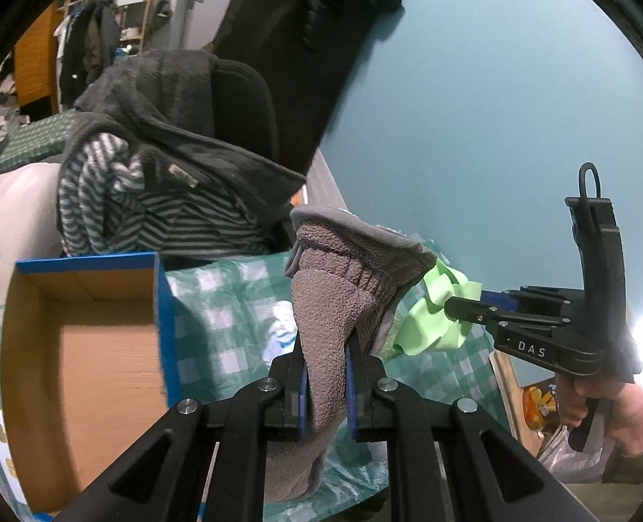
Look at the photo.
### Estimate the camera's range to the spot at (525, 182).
36.8 centimeters.

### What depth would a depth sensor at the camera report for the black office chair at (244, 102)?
41.3 centimeters.

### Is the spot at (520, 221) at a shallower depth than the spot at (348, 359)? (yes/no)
No.

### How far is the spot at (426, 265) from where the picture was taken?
12.1 centimeters.

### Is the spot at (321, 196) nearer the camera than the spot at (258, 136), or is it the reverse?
The spot at (258, 136).

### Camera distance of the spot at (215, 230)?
53.8 centimeters.

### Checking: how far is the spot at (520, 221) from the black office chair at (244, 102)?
56.8 centimeters.

